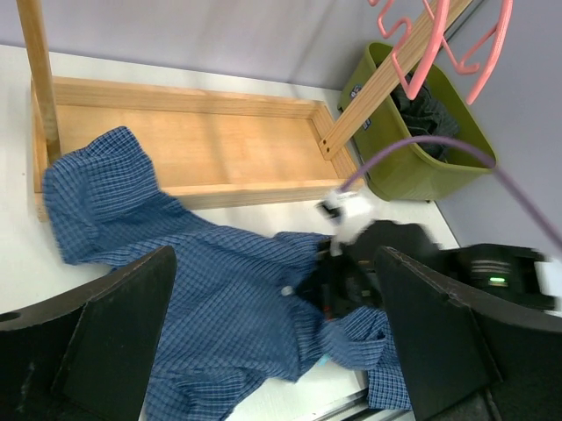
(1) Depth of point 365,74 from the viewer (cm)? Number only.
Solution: 77.5
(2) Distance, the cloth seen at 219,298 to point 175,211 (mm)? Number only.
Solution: 149
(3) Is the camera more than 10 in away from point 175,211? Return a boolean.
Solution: True
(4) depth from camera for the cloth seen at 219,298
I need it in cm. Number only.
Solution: 43.3
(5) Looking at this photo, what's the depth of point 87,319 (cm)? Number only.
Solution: 8.2
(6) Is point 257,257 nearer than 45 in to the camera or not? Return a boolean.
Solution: True
